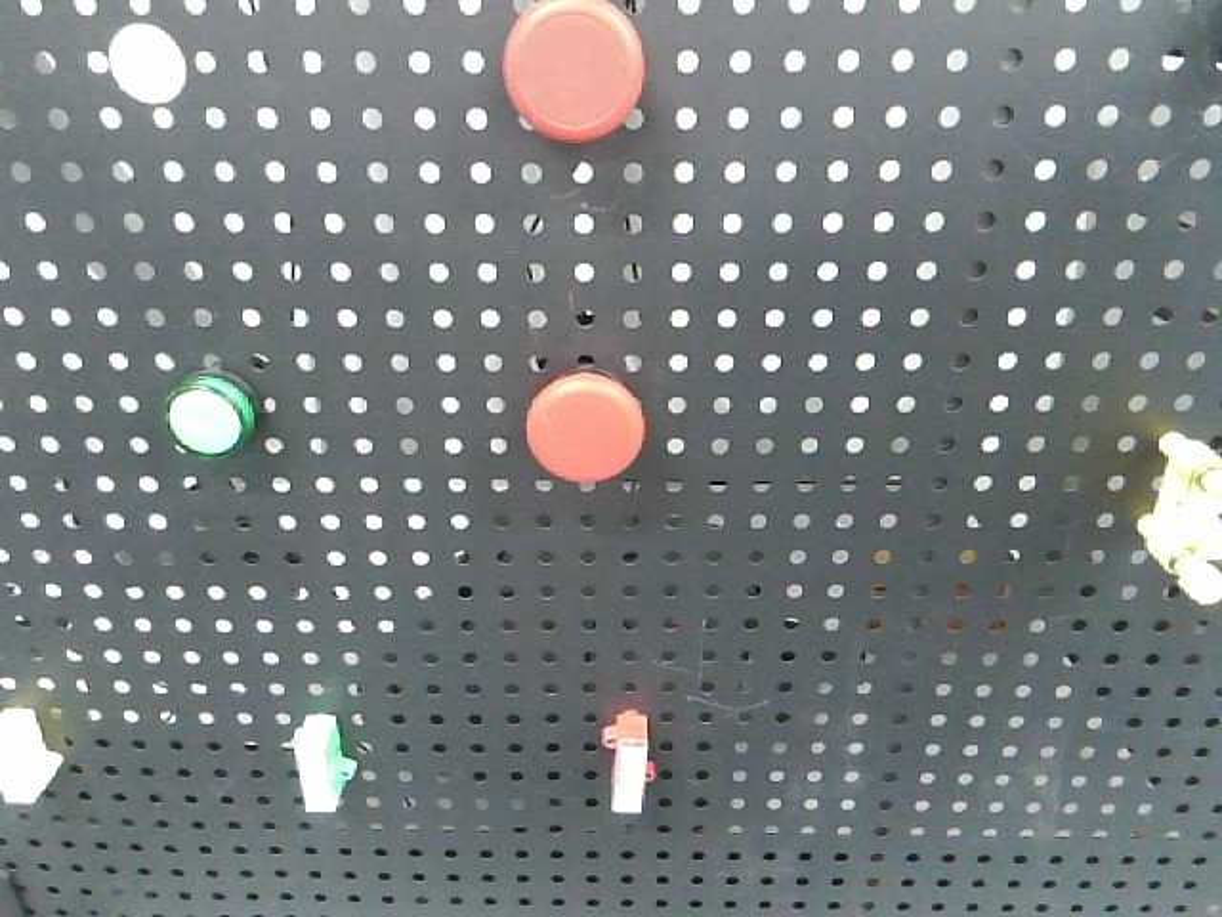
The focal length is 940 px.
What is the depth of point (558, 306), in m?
0.311
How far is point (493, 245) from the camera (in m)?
0.302
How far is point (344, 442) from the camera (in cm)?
33.2
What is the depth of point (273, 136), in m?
0.290
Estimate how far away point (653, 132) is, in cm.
28.6
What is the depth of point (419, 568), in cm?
35.5
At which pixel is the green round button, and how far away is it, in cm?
(209, 413), 31.6 cm
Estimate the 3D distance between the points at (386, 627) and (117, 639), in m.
0.109
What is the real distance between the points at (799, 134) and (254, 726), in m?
0.315
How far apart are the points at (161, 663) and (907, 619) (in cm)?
29.9
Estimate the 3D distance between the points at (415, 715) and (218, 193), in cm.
21.5
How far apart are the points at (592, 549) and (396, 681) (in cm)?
10.1
